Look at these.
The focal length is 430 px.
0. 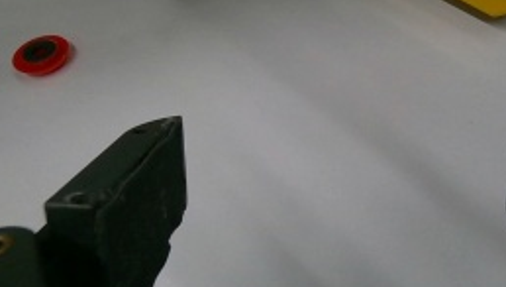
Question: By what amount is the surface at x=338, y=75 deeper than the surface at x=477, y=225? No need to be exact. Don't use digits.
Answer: five centimetres

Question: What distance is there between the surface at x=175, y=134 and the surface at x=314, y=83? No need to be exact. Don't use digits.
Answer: fourteen centimetres

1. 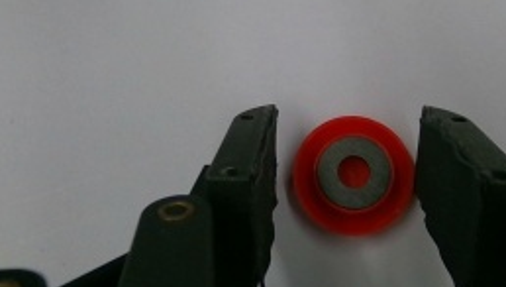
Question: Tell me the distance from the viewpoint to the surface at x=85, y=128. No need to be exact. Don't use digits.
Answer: twelve centimetres

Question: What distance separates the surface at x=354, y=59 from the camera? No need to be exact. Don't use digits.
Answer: twelve centimetres

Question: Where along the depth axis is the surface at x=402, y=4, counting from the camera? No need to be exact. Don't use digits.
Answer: twelve centimetres

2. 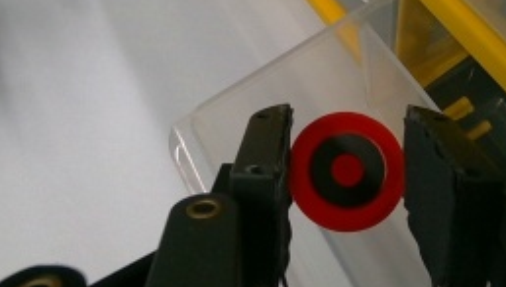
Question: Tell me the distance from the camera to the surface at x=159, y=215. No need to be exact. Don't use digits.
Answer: twenty-five centimetres

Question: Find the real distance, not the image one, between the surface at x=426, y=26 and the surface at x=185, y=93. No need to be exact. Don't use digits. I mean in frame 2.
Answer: sixteen centimetres

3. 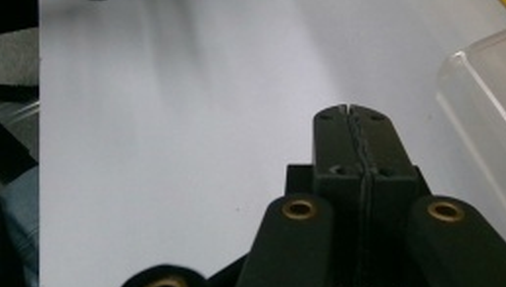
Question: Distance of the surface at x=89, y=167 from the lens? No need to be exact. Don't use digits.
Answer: thirty-two centimetres

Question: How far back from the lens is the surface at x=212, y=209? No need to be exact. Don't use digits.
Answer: twenty-seven centimetres

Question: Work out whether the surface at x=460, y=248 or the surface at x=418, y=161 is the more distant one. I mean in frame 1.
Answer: the surface at x=418, y=161

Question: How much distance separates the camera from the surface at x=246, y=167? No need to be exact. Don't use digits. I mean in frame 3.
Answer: twenty-seven centimetres

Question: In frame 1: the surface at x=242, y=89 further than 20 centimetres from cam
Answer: no

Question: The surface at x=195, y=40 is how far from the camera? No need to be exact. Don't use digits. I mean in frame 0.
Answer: twenty-five centimetres

